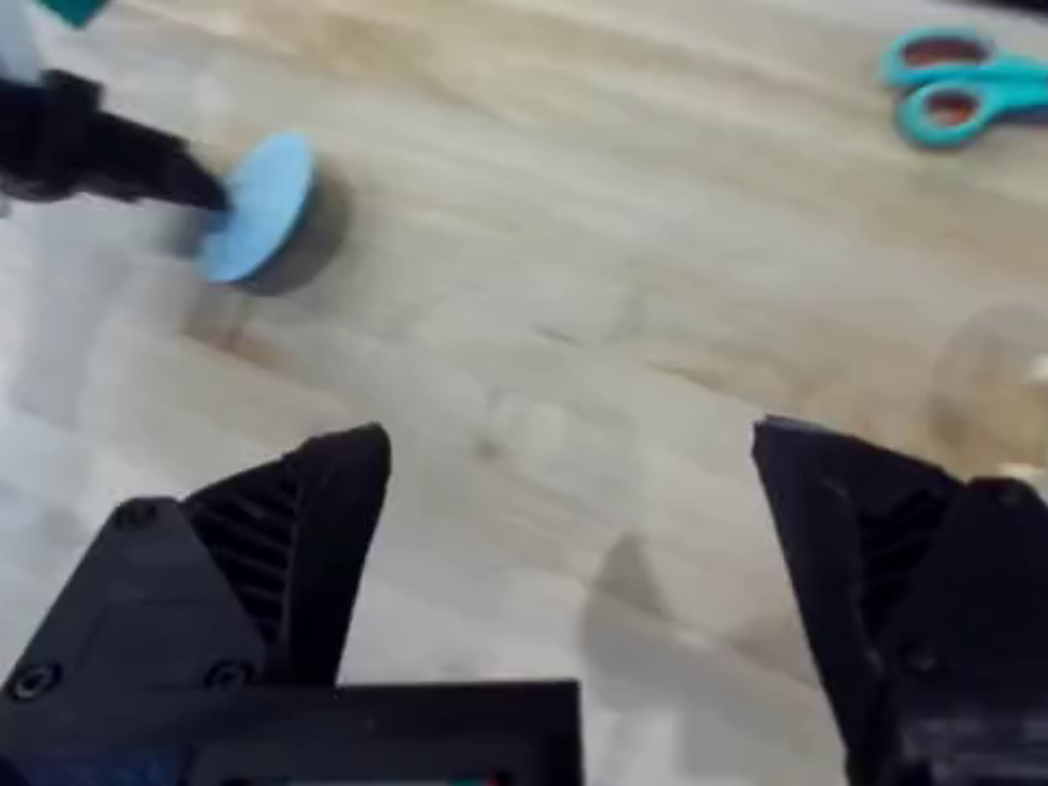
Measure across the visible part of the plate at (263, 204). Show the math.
Physical size ~ 11.4 cm
Edges: (229, 282), (290, 132)
Size in pixels = sqrt((290 - 229)**2 + (282 - 132)**2) = 162 px
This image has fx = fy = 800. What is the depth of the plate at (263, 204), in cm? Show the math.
Depth = focal length * physical size / size in pixels = 800 * 11.4 / 162 = 56.3 cm
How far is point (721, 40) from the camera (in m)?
0.55
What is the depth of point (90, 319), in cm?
56.4
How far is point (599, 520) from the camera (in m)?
0.47
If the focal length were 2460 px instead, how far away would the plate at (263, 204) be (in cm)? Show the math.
Depth = focal length * physical size / size in pixels = 2460 * 11.4 / 162 = 173.1 cm
